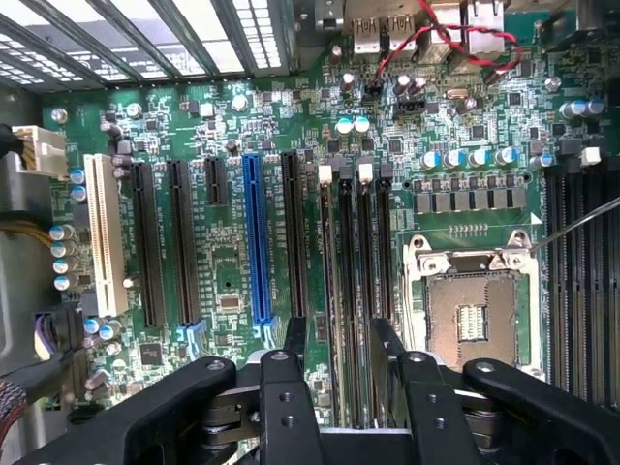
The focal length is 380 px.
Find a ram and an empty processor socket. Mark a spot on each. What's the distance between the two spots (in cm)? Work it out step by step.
Ram: at (331, 282), depth: about 21.1 cm
Empty processor socket: at (475, 309), depth: about 21.2 cm
Gap across the image: about 8.2 cm
Depth gap = 21.2 - 21.1 = 0.1 cm
Total distance = sqrt(gap across the image^2 + depth gap^2) = sqrt(8.2^2 + 0.1^2) = 8.2 cm
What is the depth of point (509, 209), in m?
0.21
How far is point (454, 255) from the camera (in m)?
0.21
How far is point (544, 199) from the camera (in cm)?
20.9
